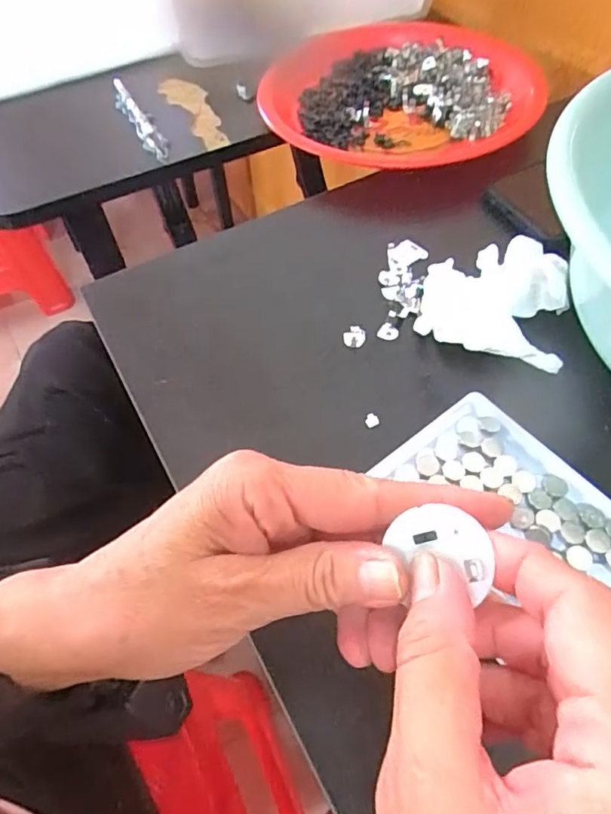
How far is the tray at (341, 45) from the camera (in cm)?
47.5
